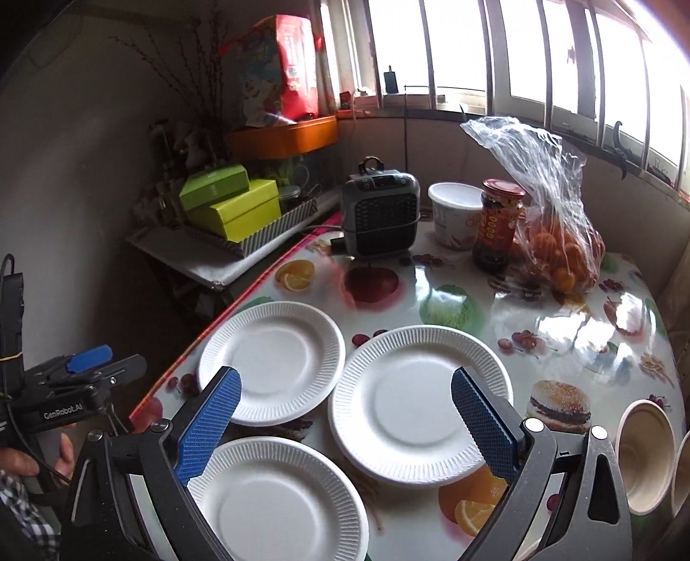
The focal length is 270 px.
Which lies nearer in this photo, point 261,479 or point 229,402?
point 229,402

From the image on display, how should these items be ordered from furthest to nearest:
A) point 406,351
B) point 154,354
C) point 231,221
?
1. point 154,354
2. point 231,221
3. point 406,351

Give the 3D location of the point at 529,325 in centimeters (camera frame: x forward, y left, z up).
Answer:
(28.4, -24.2, -4.2)

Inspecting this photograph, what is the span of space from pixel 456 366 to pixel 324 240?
32.6 centimetres

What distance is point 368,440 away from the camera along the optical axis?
208 mm

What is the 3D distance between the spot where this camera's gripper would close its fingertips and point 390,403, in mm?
136

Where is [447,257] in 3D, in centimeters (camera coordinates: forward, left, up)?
(41.2, -17.0, 5.8)

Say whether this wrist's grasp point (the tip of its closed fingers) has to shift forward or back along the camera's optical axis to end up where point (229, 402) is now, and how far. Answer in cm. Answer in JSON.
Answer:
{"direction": "back", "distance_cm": 3.2}

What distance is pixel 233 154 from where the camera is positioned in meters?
0.638

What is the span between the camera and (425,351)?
0.274 m

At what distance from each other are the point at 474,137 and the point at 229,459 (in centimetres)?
54.1

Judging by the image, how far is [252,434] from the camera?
23.0 cm

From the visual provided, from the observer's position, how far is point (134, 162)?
68.3cm

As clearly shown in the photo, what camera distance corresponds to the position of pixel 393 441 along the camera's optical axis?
20.7 centimetres

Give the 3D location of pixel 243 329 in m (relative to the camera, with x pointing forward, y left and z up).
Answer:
(0.327, 0.132, -0.048)

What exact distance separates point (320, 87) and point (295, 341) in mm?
679

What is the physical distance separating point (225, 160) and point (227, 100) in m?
0.213

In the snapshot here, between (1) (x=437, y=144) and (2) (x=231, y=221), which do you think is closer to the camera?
(2) (x=231, y=221)

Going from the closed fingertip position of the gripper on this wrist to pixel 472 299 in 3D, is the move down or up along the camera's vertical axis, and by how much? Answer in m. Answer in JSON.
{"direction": "up", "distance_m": 0.028}

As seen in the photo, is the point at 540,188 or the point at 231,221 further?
the point at 231,221

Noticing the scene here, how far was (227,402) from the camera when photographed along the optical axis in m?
0.095

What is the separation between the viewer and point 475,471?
174mm

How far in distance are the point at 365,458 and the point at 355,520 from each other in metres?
0.057

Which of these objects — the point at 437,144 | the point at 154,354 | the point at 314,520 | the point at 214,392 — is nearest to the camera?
the point at 214,392

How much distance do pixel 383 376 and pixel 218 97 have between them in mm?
931

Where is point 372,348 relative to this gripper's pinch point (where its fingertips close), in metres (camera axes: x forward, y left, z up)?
(0.154, -0.029, -0.023)

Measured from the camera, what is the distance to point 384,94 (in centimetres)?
53.8
